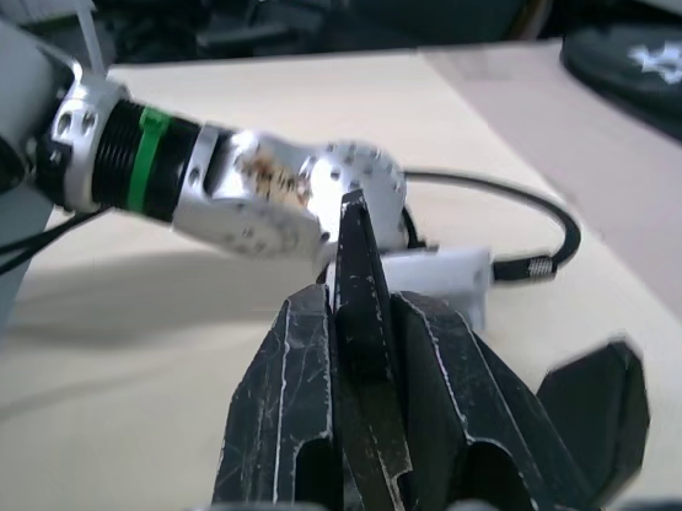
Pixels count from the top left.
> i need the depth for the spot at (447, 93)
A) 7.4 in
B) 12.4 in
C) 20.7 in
C
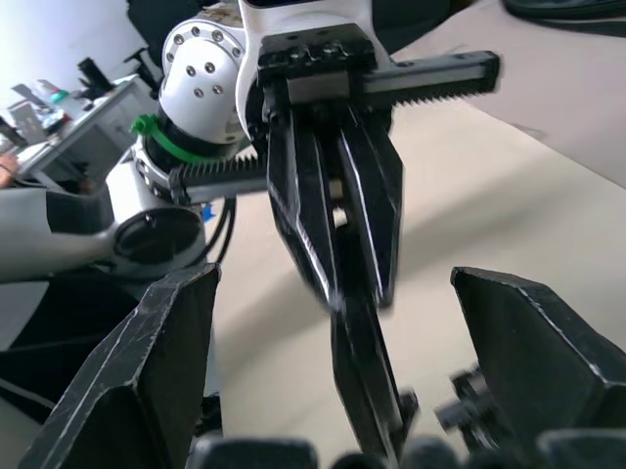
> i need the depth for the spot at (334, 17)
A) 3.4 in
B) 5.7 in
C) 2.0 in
B
